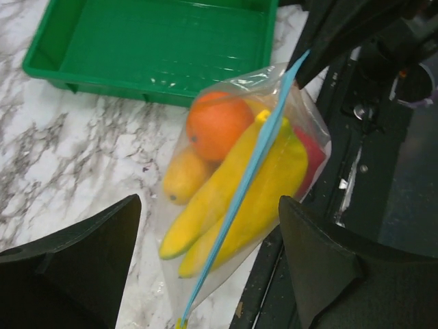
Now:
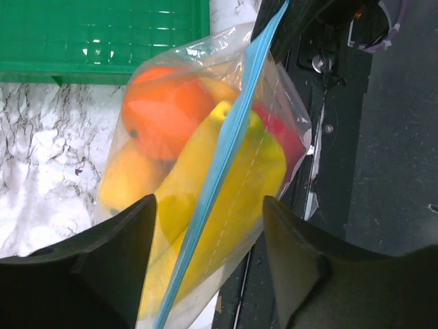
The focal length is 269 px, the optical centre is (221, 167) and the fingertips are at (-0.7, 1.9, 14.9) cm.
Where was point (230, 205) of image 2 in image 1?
[261, 189]
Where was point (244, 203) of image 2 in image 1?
[273, 188]
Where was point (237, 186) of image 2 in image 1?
[268, 173]
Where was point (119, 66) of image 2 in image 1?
[193, 92]
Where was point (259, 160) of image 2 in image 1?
[287, 152]
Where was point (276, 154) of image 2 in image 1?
[299, 150]
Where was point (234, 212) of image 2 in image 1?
[265, 194]
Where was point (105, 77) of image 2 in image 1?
[181, 100]
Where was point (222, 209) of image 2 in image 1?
[255, 193]
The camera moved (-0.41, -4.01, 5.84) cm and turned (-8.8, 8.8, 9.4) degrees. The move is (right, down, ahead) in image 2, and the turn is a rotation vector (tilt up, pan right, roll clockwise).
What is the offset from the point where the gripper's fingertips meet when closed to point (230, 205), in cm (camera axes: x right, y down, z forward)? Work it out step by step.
Same point in image 1: (261, 189)
Lens distortion: small
With the camera's turn undone = (261, 189) rotated by (8.8, -8.8, -9.4) degrees = (219, 144)
Disparity in y = 144 - 205 = -61 px
Pixels from centre = 144 - 167 = -23 px
Depth = (focal length * move down - pixels from centre * move ahead) / disparity = (269 * (-4.01) - (-23) * 5.84) / (-61) = (-1078.69 - (-134.32)) / (-61) = -944.37 / (-61) = 15.5 cm
Right of the camera = (x - centre x) * depth / focal length = (230 - 221) * 15.5 / 269 = 0.5 cm
Down from the camera = (y - centre y) * depth / focal length = (205 - 167) * 15.5 / 269 = 2.2 cm
Offset = (right, down, depth) - fingertips = (0.5, 2.2, 15.5) - (-0.7, 1.9, 14.9) = (1.2, 0.3, 0.6) cm
Between the fingers? yes
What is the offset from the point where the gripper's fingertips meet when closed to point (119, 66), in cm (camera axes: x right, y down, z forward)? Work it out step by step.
Same point in image 1: (193, 92)
Lens distortion: small
With the camera's turn undone = (193, 92) rotated by (8.8, -8.8, -9.4) degrees = (131, 52)
Disparity in y = 52 - 66 = -14 px
Pixels from centre = 52 - 167 = -115 px
Depth = (focal length * move down - pixels from centre * move ahead) / disparity = (269 * (-4.01) - (-115) * 5.84) / (-14) = (-1078.69 - (-671.6)) / (-14) = -407.09 / (-14) = 29.1 cm
Right of the camera ≈ -11.1 cm
Down from the camera ≈ -11.1 cm
Offset = (right, down, depth) - fingertips = (-11.1, -11.1, 29.1) - (-0.7, 1.9, 14.9) = (-10.4, -13.0, 14.2) cm
Between the fingers? no
